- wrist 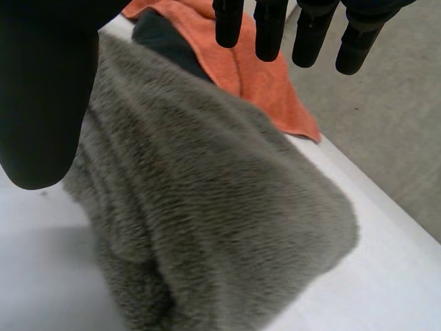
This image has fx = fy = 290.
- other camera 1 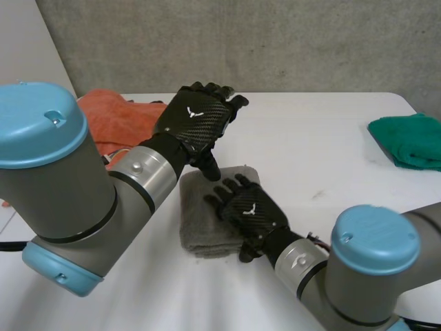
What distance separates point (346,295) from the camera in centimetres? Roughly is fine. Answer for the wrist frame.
23 cm.
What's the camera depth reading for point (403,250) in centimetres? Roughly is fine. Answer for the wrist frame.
39 cm.
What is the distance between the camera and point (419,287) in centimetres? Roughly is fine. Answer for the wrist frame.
33 cm.
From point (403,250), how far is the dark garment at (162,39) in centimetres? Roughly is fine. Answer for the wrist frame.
44 cm.
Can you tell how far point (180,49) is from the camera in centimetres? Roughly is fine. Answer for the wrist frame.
43 cm.
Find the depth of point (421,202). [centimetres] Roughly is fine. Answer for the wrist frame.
60 cm.
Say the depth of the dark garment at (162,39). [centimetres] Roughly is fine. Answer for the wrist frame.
42 cm.
